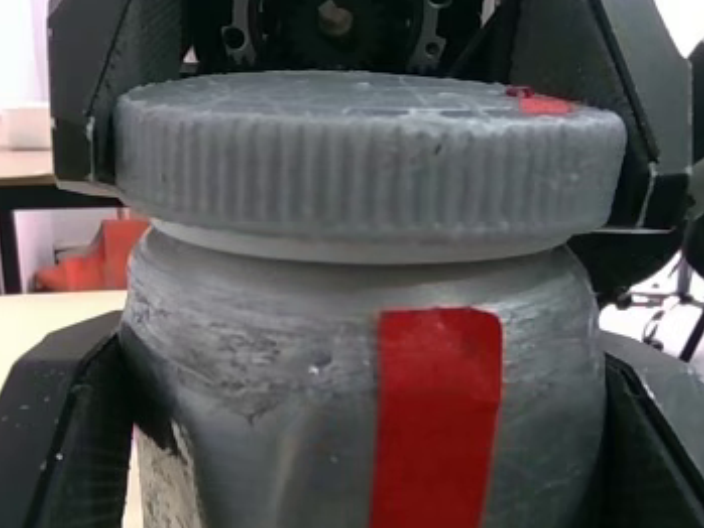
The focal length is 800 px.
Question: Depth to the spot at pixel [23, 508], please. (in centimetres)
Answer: 6.0 cm

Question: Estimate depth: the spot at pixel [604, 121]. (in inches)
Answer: 2.9 in

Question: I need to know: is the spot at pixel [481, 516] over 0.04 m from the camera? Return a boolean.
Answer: True

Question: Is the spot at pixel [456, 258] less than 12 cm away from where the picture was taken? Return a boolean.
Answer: True

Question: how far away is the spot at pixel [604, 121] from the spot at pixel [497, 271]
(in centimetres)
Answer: 1.6 cm

